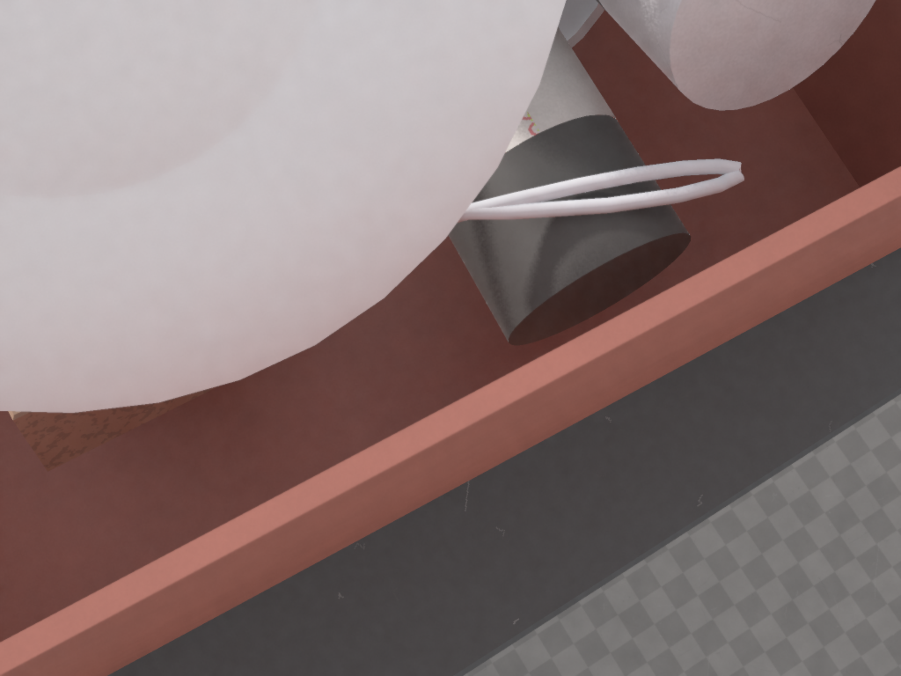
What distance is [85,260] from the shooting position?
21.6 centimetres

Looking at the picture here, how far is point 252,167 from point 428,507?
5.90 inches

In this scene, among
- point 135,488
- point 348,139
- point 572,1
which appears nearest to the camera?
point 348,139

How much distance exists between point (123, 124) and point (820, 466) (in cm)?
111.1

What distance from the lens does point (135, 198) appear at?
21.5 cm

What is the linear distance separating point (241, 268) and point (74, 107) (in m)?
0.052

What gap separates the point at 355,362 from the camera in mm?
327

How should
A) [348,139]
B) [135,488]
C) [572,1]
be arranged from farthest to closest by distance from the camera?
[572,1]
[135,488]
[348,139]

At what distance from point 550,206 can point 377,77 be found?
0.183 ft

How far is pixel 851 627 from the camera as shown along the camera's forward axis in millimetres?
1110

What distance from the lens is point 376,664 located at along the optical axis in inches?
12.09

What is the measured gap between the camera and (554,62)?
25.3cm

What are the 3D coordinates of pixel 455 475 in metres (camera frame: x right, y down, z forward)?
(0.001, 0.039, 0.258)

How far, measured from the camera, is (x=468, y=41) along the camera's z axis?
20.2cm

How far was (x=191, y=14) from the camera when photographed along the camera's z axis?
20.1cm

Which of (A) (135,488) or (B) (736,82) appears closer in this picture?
(B) (736,82)

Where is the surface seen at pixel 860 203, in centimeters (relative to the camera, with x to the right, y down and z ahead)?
(7.4, -2.4, 16.3)

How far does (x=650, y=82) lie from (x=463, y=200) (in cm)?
16.9

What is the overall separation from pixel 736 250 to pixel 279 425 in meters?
0.179

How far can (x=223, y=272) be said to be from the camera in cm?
21.9

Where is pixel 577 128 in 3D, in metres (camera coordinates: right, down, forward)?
(0.034, -0.056, 0.245)

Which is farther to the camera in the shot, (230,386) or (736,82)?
(230,386)
